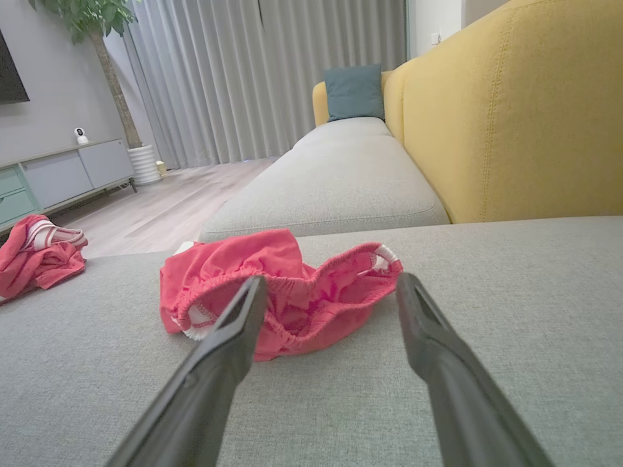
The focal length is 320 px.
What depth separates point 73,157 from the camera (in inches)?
97.79

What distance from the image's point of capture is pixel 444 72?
0.720 m

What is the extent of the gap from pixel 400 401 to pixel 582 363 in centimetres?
12.6

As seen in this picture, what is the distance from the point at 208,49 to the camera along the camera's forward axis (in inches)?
141.33

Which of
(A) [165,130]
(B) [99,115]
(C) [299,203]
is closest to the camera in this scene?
(C) [299,203]

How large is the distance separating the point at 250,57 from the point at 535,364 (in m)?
3.961

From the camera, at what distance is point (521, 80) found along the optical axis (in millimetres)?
468

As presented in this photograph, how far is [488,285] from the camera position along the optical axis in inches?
11.15

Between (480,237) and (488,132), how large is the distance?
226 mm

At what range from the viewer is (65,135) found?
2.822m

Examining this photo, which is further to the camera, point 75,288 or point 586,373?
point 75,288

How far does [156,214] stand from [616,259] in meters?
2.397

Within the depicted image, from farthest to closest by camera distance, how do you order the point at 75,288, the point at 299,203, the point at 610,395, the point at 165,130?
the point at 165,130, the point at 299,203, the point at 75,288, the point at 610,395

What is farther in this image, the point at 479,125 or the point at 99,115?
the point at 99,115

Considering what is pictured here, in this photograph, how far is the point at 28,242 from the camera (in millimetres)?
476

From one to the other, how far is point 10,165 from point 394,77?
7.868 ft

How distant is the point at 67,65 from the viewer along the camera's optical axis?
2891 mm

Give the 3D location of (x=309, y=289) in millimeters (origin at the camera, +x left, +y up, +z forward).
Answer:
(1, -39, 222)

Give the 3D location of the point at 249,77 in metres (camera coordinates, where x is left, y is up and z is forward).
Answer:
(0.669, 1.689, 3.631)

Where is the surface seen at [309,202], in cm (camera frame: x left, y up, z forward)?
(0.3, 6.7, 70.9)

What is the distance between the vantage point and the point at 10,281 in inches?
17.01

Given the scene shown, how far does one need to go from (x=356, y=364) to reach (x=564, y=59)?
52.2 cm

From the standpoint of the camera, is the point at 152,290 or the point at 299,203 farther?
the point at 299,203
